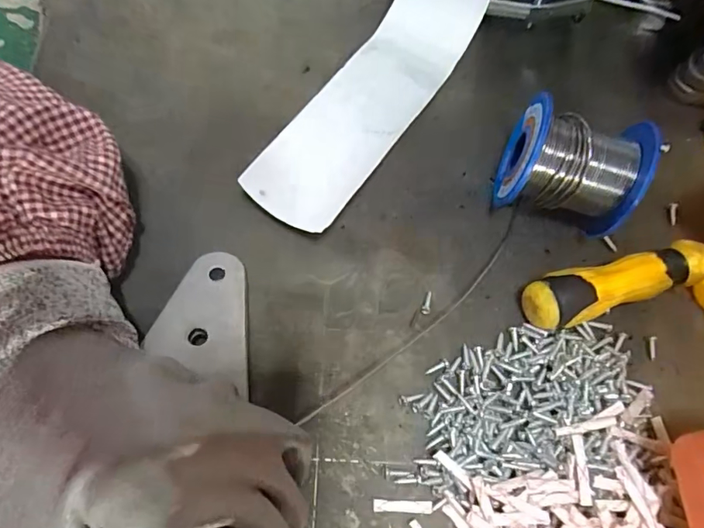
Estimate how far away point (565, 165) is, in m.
0.237
